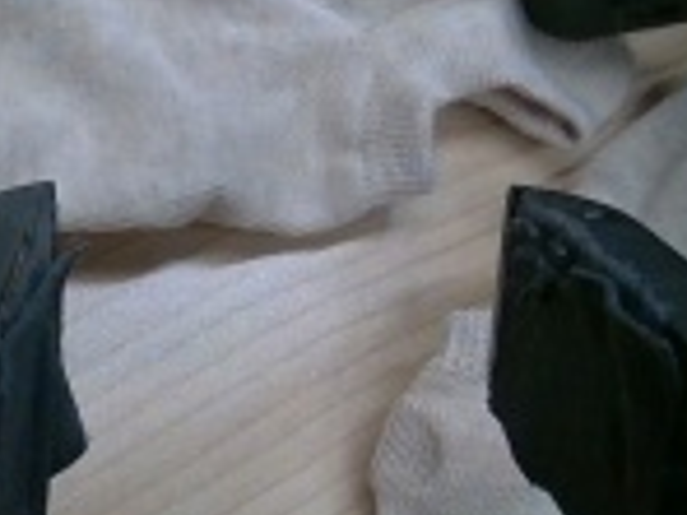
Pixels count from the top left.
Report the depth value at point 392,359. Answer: 0.183 m
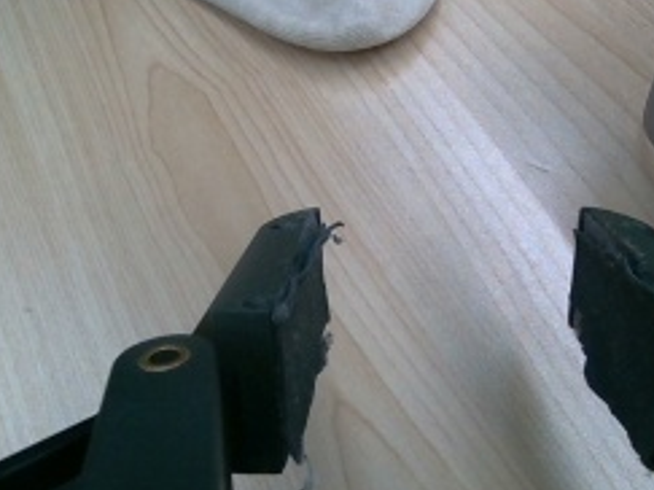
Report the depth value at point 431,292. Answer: 0.153 m
